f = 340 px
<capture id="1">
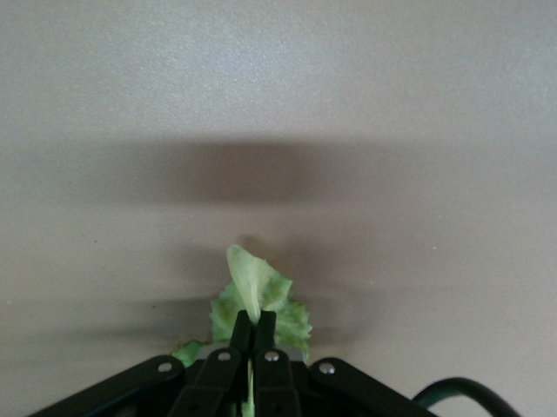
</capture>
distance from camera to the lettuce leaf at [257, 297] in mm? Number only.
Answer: 157
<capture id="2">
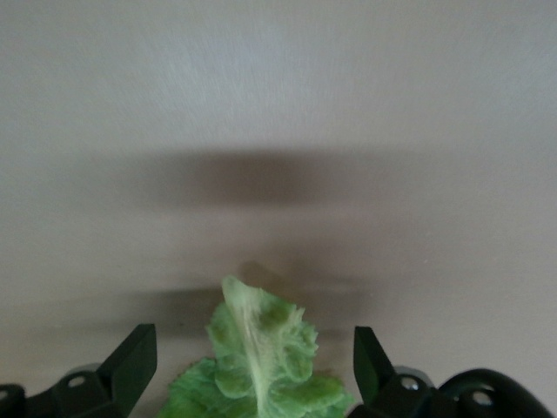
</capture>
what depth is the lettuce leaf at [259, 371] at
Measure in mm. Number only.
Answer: 179
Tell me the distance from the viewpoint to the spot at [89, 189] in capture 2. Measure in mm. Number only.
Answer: 169
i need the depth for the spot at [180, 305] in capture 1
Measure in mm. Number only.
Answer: 169
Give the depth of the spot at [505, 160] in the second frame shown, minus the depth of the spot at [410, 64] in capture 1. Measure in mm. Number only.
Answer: 35
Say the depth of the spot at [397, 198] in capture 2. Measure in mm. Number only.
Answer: 184
